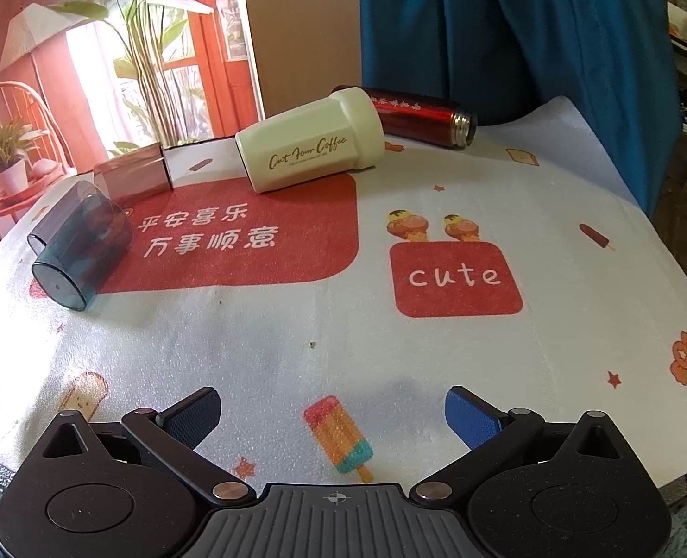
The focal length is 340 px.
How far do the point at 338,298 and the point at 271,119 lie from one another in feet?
0.643

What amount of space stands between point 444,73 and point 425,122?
115mm

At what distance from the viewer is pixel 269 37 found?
518mm

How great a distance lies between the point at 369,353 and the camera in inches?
7.84

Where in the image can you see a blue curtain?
(512,40)

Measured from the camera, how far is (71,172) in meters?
0.630

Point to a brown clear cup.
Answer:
(134, 177)

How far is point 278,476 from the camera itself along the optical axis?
0.491ft

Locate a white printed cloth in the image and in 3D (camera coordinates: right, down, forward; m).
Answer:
(394,354), at (0.030, 0.044, 0.197)

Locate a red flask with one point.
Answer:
(419, 114)

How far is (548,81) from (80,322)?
60.0 centimetres

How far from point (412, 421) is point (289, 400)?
6.8 centimetres

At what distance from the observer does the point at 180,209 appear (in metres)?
0.337

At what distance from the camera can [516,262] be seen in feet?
0.811

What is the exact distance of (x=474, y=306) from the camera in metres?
0.219

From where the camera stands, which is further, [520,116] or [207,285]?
[520,116]

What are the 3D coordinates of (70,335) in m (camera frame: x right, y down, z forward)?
(-0.229, 0.042, 0.220)

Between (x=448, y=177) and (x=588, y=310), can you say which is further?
(x=448, y=177)

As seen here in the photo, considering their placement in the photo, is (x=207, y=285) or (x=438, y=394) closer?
(x=438, y=394)

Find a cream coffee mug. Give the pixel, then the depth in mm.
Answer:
[311,139], 300 mm

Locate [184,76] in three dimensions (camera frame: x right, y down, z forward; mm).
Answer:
(-315, -418, 558)

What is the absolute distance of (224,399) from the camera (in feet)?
0.597
